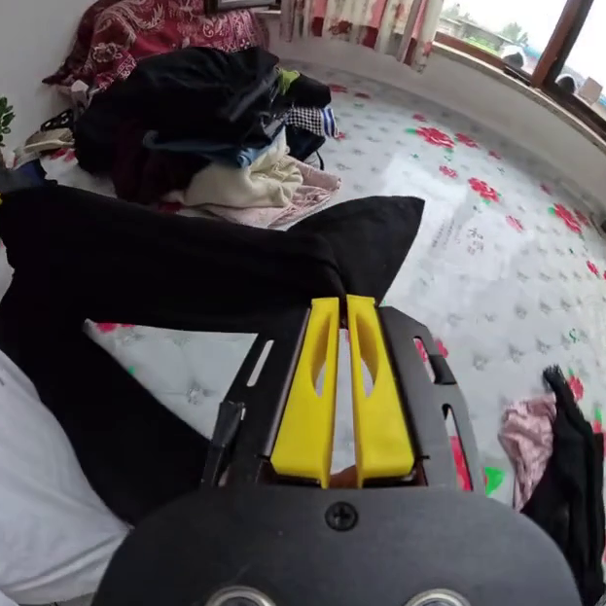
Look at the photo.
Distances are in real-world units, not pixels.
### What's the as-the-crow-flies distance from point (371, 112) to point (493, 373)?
Somewhere around 141.2 cm.

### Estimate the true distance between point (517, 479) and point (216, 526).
My estimate is 74.7 cm.

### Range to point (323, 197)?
80.7 cm from the camera.

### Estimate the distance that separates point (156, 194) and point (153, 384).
I get 58.5 cm.

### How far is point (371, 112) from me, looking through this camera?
Maybe 125.3 cm.

